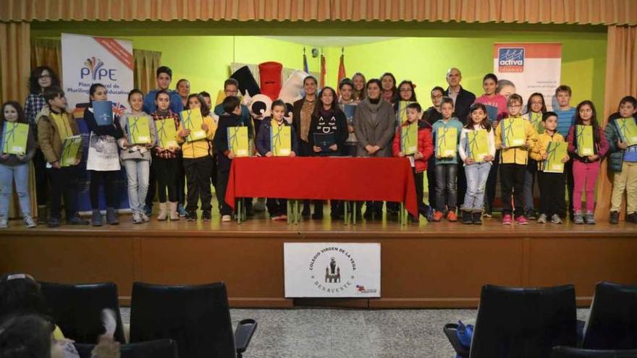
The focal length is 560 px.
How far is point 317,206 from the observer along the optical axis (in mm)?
5559

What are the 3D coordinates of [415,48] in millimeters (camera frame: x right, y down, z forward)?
(1516, -2029, 8672)

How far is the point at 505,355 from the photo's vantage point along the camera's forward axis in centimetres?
250

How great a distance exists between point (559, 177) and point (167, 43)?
5.69 metres

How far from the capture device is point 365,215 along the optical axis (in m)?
5.37

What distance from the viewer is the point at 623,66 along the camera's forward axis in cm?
559

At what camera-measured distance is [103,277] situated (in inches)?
185

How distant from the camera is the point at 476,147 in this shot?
5.02 m

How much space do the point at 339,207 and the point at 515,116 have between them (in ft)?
6.04

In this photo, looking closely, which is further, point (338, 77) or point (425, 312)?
point (338, 77)

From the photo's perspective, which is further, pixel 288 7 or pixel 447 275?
pixel 288 7

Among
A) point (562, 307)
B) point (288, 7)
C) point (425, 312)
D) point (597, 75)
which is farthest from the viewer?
point (597, 75)

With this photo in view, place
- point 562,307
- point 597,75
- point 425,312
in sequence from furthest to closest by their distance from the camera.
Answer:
point 597,75, point 425,312, point 562,307

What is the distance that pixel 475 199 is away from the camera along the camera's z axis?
5.08 metres

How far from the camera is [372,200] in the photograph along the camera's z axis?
4938mm

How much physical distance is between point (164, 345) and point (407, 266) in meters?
3.06

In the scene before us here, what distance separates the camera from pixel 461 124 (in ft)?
17.2

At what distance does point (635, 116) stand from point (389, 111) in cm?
235

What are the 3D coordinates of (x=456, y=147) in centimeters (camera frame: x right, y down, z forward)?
(127, -29, 512)

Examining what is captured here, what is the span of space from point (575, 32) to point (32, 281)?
18.5 ft

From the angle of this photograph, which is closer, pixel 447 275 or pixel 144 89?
pixel 447 275

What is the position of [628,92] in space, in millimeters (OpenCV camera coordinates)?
(3108, -871, 5582)

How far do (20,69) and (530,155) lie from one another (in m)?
5.06
